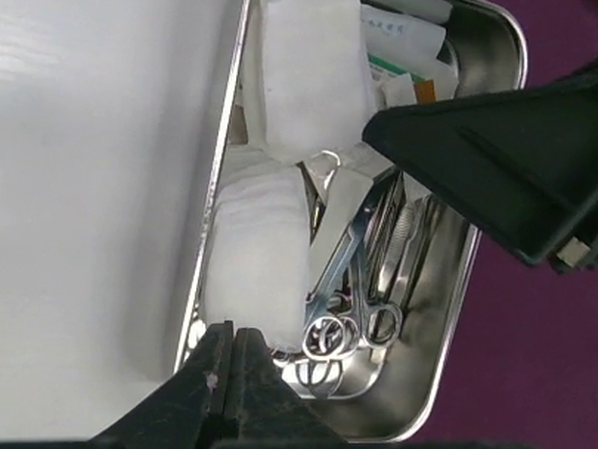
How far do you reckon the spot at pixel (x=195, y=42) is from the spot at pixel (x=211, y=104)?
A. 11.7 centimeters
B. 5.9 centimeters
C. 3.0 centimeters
C
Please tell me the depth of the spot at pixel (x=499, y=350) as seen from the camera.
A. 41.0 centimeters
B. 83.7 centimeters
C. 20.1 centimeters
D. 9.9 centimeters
A
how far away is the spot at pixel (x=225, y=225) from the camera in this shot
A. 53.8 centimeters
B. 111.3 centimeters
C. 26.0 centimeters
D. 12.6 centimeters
C
